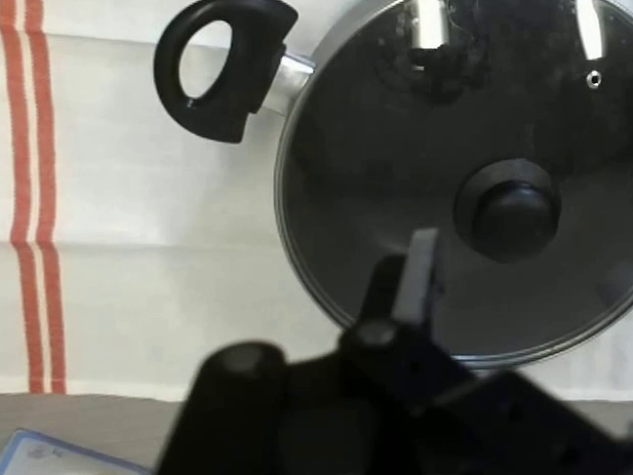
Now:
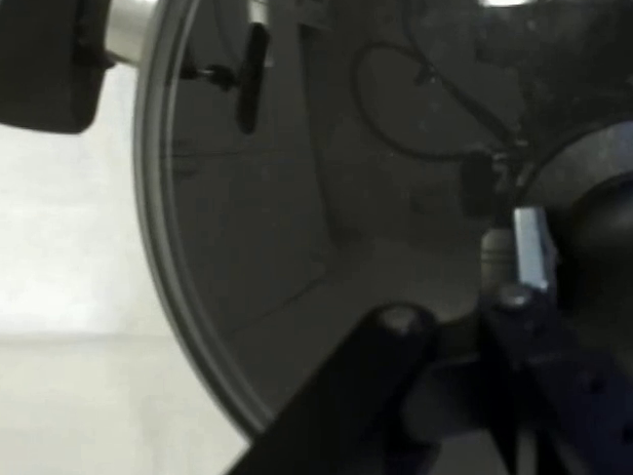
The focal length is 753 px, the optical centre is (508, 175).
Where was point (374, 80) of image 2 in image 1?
[398, 132]
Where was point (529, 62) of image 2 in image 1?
[470, 130]
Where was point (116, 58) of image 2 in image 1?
[265, 110]
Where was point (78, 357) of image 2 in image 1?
[143, 260]
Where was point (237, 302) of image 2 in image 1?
[316, 231]
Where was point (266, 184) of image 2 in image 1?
[339, 176]
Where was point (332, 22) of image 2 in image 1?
[383, 105]
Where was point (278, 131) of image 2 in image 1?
[349, 152]
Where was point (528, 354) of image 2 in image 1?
on the gripper
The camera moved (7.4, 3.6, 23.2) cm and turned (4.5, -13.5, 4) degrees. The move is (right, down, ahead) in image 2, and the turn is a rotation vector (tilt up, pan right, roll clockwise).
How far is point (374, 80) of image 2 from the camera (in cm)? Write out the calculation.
In image 1: (398, 132)
Lens distortion: small
With the camera's turn undone = (398, 132) rotated by (-4.5, 13.5, -4) degrees = (576, 193)
Disparity in x = 576 − 374 = 202 px
Pixels from centre = 576 − 508 = 68 px
Depth = (focal length × move right − pixels from centre × move ahead) ÷ disparity = (753 × 7.4 − 68 × 23.2) ÷ 202 = (5572.2 − 1577.6) ÷ 202 = 3994.6 ÷ 202 = 19.8 cm
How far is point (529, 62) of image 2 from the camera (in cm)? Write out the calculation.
In image 1: (470, 130)
Lens distortion: small
With the camera's turn undone = (470, 130) rotated by (-4.5, 13.5, -4) degrees = (648, 186)
Disparity in y = 186 − 62 = 124 px
Pixels from centre = 186 − 175 = 11 px
Depth = (focal length × move down − pixels from centre × move ahead) ÷ disparity = (753 × 3.6 − 11 × 23.2) ÷ 124 = (2710.8 − 255.2) ÷ 124 = 2455.6 ÷ 124 = 19.8 cm
